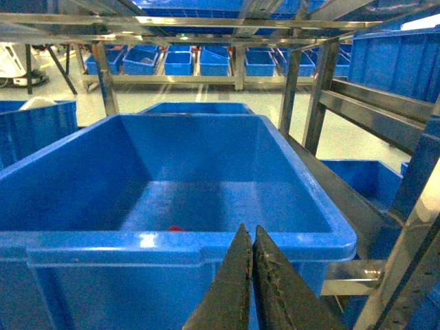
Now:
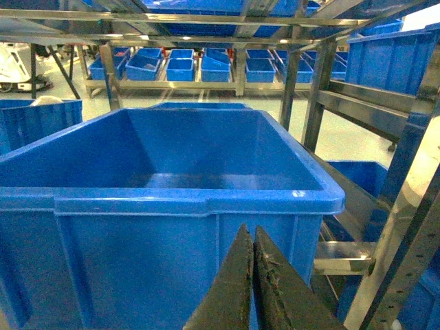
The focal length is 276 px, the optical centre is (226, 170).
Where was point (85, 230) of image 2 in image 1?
[65, 279]
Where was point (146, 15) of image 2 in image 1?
[139, 19]
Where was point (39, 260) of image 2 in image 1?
[16, 308]
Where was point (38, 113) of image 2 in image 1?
[29, 117]
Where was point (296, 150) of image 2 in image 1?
[299, 169]
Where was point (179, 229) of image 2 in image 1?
[170, 277]
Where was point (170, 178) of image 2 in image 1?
[166, 187]
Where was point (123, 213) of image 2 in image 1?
[106, 264]
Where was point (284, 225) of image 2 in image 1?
hidden
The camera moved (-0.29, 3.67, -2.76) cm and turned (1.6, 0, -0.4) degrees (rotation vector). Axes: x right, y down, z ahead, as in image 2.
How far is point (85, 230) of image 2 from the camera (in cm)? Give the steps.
Same point in image 1: (65, 279)
Lens distortion: small
Without the rotation = (65, 279) rotated by (-1.6, 0, 0.4) degrees = (62, 287)
Parallax in y = 287 - 230 = 57 px
Pixels from centre = 287 - 170 = 117 px
Depth = (focal length * move down - pixels from centre * move ahead) / parallax = (276 * 3.67 - 117 * (-2.76)) / 57 = (1012.92 - (-322.92)) / 57 = 1335.84 / 57 = 23.4 cm
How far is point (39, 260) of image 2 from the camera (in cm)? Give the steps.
Same point in image 1: (16, 308)
Lens distortion: small
Without the rotation = (16, 308) rotated by (-1.6, 0, 0.4) degrees = (12, 316)
Parallax in y = 316 - 260 = 56 px
Pixels from centre = 316 - 170 = 146 px
Depth = (focal length * move down - pixels from centre * move ahead) / parallax = (276 * 3.67 - 146 * (-2.76)) / 56 = (1012.92 - (-402.96)) / 56 = 1415.88 / 56 = 25.3 cm
